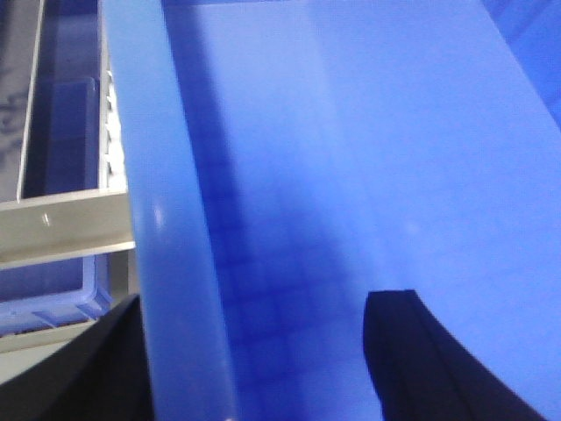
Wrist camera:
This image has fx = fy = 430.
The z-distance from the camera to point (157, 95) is 13.0 cm.
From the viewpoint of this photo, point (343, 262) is 25.6 cm away.
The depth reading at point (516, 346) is 25.2 cm.
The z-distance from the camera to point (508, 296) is 26.5 cm.
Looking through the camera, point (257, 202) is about 26.9 cm away.
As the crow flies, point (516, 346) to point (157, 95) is 24.4 cm.
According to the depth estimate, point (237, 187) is 27.2 cm from the camera.
